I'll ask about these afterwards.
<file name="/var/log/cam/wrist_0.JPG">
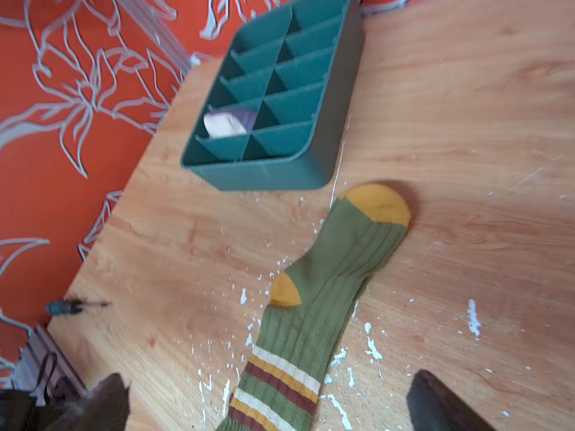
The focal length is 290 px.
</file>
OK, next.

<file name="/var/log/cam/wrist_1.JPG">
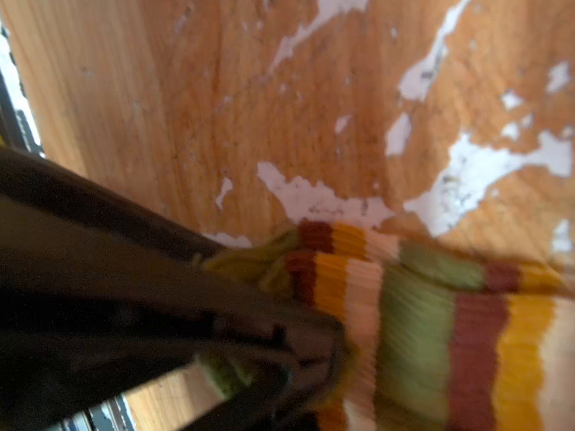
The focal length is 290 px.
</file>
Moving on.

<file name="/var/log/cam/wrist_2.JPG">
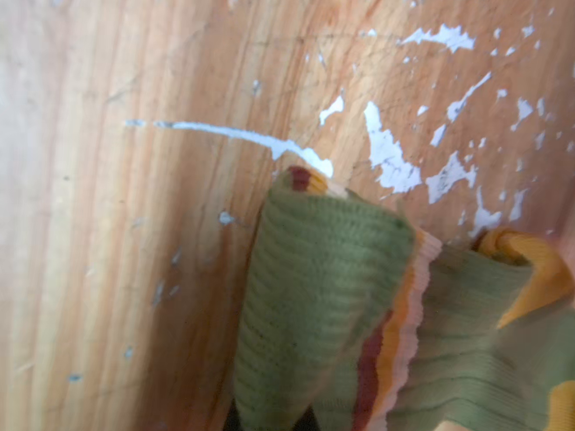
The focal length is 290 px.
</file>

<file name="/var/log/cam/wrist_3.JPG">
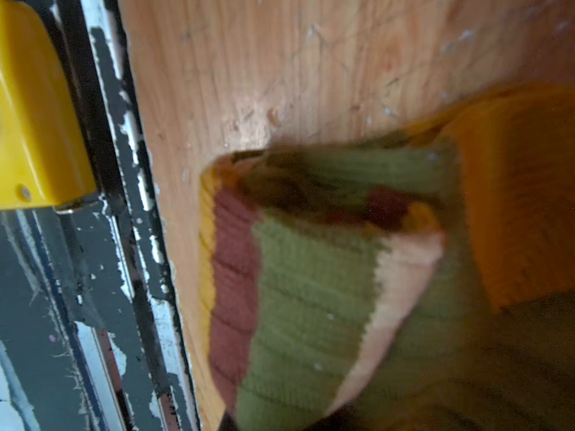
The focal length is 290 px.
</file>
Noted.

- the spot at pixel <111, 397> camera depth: 0.15 metres
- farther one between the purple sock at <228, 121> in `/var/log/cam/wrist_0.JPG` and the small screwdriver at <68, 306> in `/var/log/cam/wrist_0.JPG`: the small screwdriver
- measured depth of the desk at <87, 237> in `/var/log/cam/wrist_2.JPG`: 0.07 metres
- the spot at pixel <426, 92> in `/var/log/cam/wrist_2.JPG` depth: 0.11 metres
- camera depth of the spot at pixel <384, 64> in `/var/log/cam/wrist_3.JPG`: 0.07 metres
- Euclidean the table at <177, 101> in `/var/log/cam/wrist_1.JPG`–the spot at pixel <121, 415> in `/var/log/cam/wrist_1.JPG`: 0.16 metres
